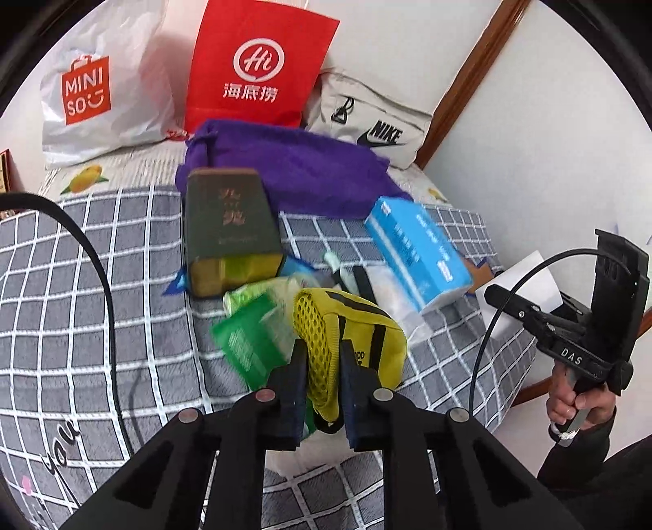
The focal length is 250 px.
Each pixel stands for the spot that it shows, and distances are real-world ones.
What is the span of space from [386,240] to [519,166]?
0.588 meters

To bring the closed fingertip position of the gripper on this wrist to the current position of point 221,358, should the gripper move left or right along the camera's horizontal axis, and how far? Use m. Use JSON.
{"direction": "left", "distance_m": 0.082}

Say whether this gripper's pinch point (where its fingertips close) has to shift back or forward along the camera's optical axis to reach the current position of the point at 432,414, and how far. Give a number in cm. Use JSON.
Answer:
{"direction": "back", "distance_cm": 5.9}

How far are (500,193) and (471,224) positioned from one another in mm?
227

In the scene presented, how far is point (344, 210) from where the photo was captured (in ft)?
1.097

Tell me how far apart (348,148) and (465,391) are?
47.4 cm

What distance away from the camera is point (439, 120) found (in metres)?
0.638

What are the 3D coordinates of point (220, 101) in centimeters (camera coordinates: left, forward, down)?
(17.8, 32.6, -31.9)

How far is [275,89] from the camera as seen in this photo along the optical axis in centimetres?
33.8

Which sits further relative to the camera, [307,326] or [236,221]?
[236,221]

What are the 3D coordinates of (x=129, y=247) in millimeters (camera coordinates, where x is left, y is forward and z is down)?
(197, 199, -37)

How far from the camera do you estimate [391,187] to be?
41.0 cm

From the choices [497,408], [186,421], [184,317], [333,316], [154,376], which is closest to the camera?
[186,421]

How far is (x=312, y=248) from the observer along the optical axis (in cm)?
29.4

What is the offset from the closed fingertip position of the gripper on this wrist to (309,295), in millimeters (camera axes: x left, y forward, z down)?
(6, 5, -28)

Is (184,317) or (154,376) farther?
(184,317)

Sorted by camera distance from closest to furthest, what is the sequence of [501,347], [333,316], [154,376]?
[333,316] → [154,376] → [501,347]

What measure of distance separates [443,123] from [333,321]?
2.808ft

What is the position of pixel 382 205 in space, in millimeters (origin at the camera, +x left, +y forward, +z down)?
(-82, 319, -105)

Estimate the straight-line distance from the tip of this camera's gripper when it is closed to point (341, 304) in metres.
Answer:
0.027

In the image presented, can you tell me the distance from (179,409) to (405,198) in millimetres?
417

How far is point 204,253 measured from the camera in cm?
16.8

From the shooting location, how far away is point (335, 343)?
0.115 m

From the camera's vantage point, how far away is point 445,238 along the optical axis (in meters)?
0.320

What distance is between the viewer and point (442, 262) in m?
0.279

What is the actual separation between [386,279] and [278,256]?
157 millimetres

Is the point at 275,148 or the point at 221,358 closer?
the point at 221,358
